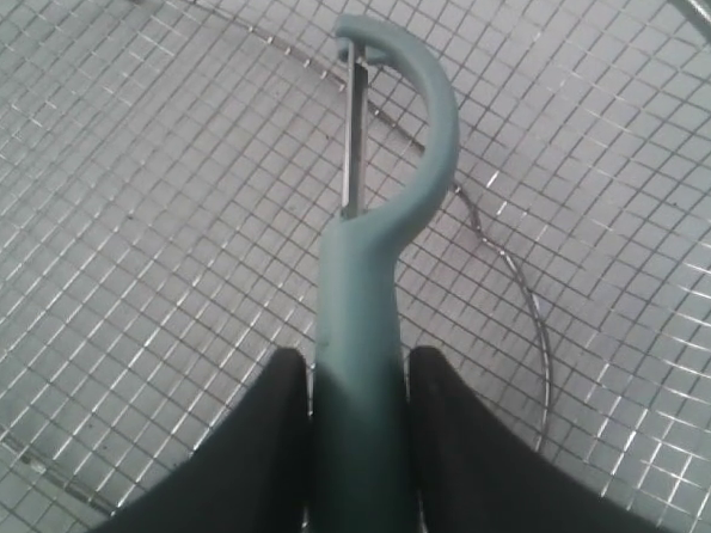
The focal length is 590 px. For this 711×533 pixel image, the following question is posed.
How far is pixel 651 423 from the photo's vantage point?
168mm

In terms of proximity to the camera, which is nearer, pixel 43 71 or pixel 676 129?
pixel 43 71

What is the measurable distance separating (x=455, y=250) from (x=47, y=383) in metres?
0.114

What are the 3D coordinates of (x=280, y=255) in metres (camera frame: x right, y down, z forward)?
(-0.021, -0.003, 0.166)

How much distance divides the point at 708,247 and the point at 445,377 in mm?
128

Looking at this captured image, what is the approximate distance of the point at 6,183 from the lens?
160 millimetres

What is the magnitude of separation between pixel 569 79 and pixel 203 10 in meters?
0.117

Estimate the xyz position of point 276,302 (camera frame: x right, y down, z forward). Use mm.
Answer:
(-22, 10, 163)

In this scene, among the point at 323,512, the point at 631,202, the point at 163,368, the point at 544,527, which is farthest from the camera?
the point at 631,202

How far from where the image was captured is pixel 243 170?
0.560 feet

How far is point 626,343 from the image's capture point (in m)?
0.166

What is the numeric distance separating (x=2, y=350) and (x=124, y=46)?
9.3 centimetres

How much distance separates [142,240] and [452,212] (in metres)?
0.089

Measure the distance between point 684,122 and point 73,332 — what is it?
19.8cm

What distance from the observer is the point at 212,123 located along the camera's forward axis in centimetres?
17.3

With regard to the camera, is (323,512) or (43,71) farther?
(43,71)

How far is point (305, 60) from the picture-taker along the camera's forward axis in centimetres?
18.1

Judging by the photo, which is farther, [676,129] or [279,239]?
[676,129]

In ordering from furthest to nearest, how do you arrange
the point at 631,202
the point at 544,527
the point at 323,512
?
1. the point at 631,202
2. the point at 323,512
3. the point at 544,527

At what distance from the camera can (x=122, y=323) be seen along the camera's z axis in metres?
0.156

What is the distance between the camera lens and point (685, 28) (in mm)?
208

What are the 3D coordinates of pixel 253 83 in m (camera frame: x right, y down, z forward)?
(-0.031, -0.056, 0.177)

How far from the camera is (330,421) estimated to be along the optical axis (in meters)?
0.096
